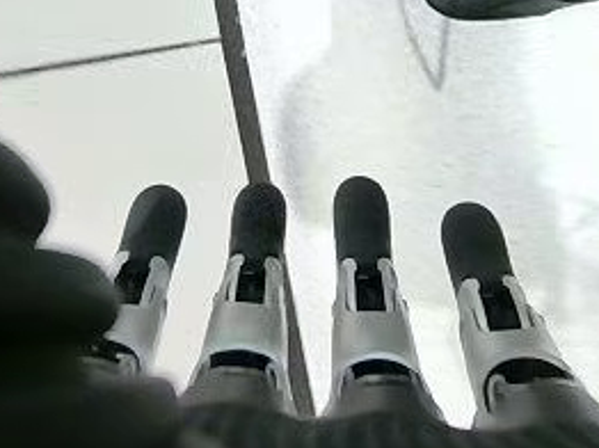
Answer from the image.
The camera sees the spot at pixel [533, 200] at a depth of 23 in.
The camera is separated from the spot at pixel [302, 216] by 26 in.
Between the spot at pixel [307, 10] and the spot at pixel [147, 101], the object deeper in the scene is the spot at pixel [307, 10].
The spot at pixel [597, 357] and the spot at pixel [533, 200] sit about 5 in from each other.
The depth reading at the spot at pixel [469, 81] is 23 in.
